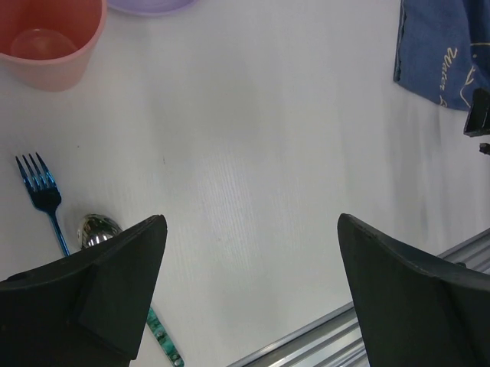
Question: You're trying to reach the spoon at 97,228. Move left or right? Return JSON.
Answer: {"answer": "left"}

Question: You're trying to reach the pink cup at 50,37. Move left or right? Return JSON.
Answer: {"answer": "left"}

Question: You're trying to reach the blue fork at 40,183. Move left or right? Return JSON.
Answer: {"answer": "left"}

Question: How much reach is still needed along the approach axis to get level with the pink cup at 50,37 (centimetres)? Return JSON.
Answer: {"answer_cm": 20.2}

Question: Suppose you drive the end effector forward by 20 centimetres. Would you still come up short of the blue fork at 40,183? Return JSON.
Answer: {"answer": false}

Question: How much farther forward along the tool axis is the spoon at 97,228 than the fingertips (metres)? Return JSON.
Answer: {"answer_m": 0.065}

